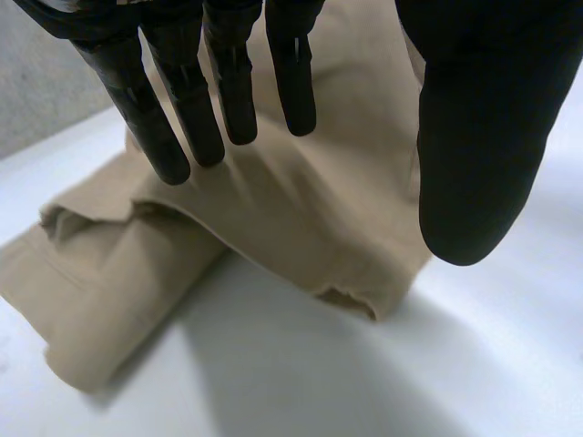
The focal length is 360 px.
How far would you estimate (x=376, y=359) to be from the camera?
0.250m

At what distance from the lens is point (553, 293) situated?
0.269 m

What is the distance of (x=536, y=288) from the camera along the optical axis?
0.274 metres

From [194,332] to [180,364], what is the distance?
0.026 meters

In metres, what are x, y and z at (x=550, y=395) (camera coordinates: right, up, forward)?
(0.162, -0.109, 0.222)

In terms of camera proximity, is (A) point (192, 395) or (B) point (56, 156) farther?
(B) point (56, 156)

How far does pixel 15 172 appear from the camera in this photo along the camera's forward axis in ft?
1.850

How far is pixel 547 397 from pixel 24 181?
2.166ft

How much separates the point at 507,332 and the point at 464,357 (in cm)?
3.9

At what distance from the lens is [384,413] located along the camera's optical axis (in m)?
0.225

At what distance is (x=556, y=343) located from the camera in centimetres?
24.3

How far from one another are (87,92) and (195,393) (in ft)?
2.039

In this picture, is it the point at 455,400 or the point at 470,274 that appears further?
the point at 470,274

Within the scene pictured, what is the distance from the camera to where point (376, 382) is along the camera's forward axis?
0.784ft

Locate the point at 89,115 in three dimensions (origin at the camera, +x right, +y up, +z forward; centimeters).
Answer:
(-38.0, 20.0, 66.5)

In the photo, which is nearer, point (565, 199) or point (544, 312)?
point (544, 312)

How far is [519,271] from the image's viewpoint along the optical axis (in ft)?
0.934
